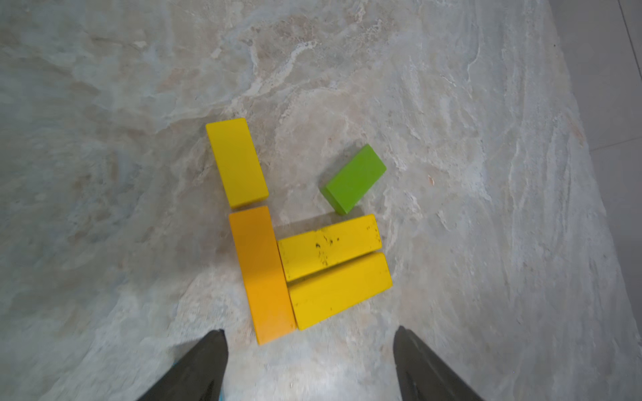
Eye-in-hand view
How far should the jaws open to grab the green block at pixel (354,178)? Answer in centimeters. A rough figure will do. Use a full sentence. The real width of the green block at pixel (354,178) is roughly 3 cm.
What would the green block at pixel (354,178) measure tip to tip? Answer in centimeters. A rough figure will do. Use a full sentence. At full length, the green block at pixel (354,178) measures close to 6 cm.
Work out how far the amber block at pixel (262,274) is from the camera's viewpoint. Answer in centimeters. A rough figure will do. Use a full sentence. From the viewpoint of this photo, the amber block at pixel (262,274) is 16 cm away.
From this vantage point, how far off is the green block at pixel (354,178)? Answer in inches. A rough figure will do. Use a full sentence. The green block at pixel (354,178) appears at a camera distance of 8 in.
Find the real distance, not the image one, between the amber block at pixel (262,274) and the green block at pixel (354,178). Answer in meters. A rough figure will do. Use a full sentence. The Euclidean distance from the amber block at pixel (262,274) to the green block at pixel (354,178) measures 0.11 m.
